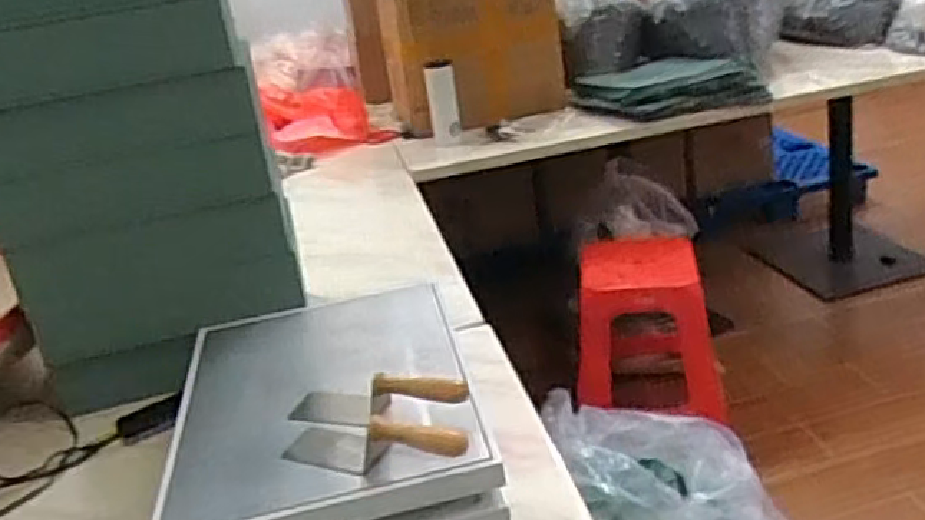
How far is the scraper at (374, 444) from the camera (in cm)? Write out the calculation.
Endpoints: (284, 459), (462, 431)
Physical size ≈ 16.6 cm
Apparent size = √((462 − 284)² + (459 − 431)²) = 180 px
Focal length ≈ 870 px
Distance from the camera = focal length × physical size ÷ apparent size = 870 × 16.6 ÷ 180 = 80.2 cm
